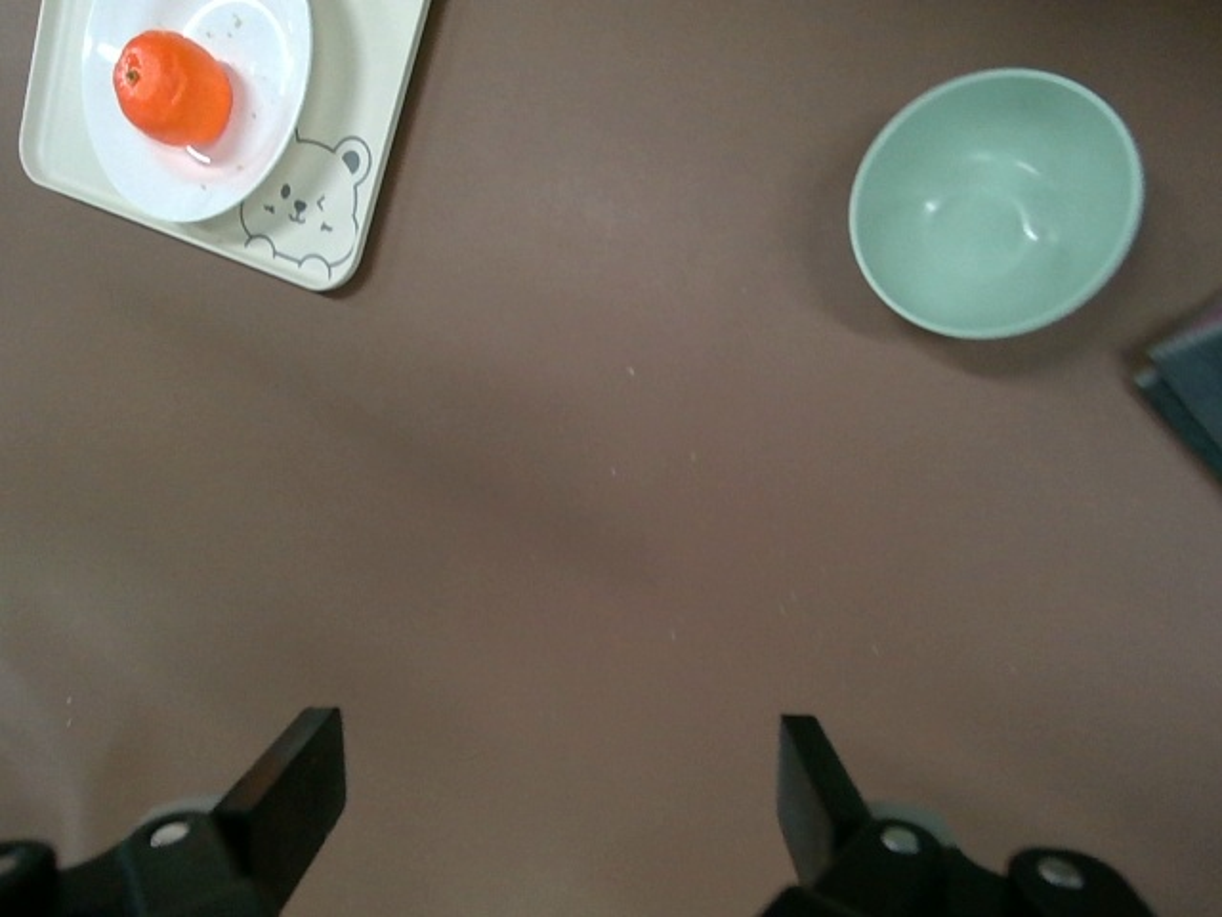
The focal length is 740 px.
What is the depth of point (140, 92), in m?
0.521
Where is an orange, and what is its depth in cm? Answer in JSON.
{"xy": [172, 86], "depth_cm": 51.9}
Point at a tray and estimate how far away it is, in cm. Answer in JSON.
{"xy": [367, 39], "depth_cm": 51.8}
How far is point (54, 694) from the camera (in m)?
0.668
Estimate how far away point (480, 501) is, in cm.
50.3
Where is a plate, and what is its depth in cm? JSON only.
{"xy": [260, 39], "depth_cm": 54.5}
